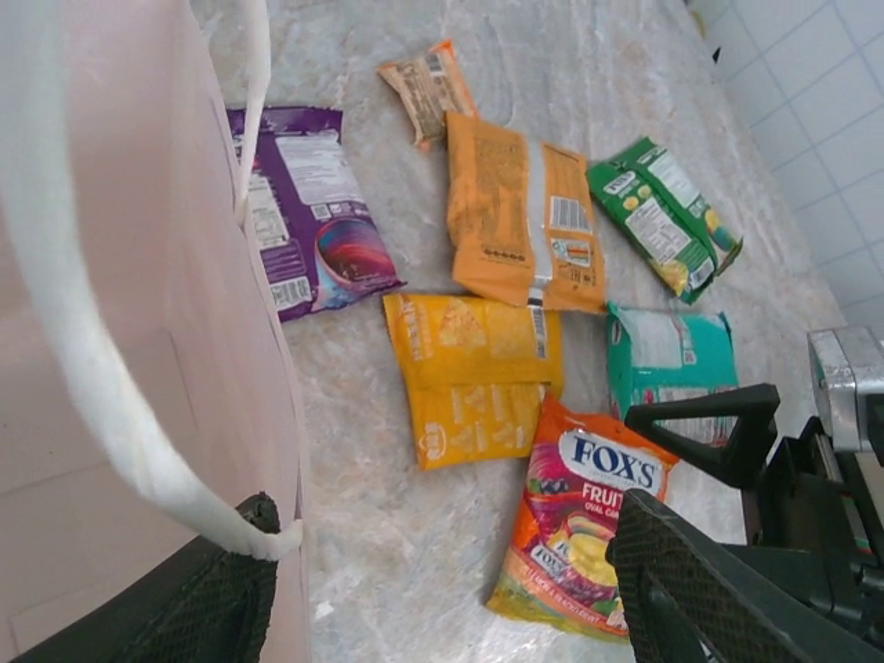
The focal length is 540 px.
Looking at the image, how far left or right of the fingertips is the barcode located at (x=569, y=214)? Roughly 0.112 m right.
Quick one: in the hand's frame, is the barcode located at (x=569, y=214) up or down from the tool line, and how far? It's 0.055 m down in the gripper's frame.
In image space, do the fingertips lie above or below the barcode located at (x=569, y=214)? In the shot, the fingertips are below the barcode located at (x=569, y=214).
